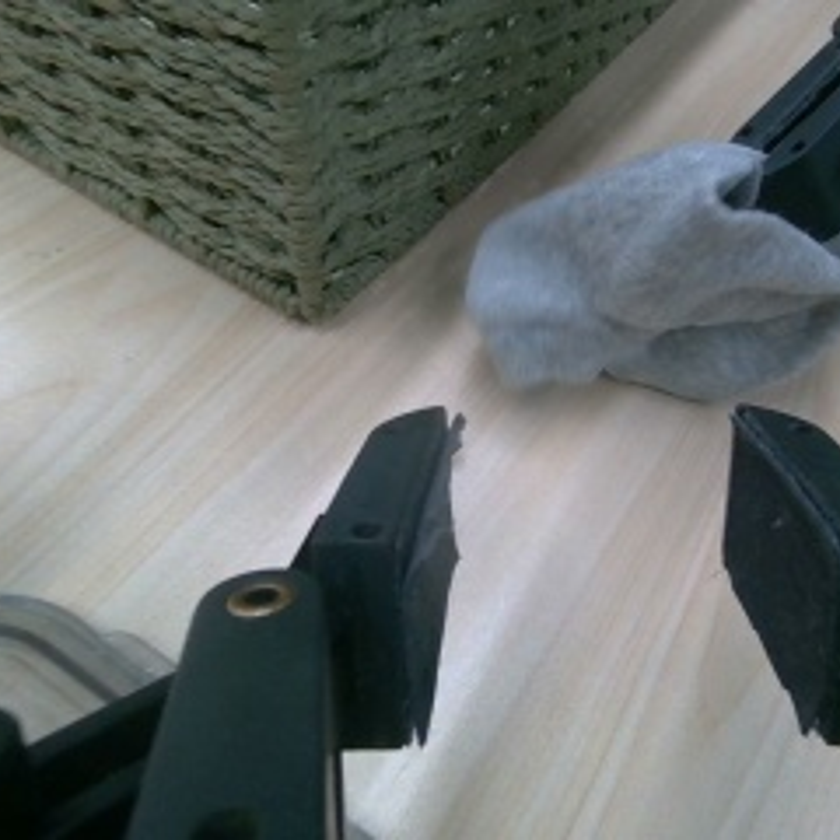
Prompt: 4.8 inches of clearance, enough for the grey sock? Yes or no?
Response: yes

